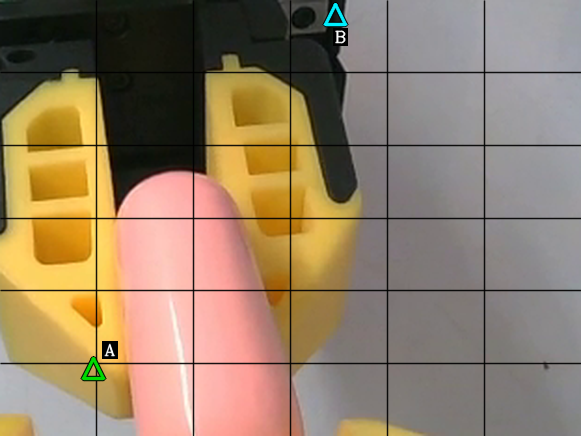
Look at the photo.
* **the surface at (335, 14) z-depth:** 182 mm
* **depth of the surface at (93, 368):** 117 mm
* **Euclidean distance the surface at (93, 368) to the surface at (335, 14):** 108 mm
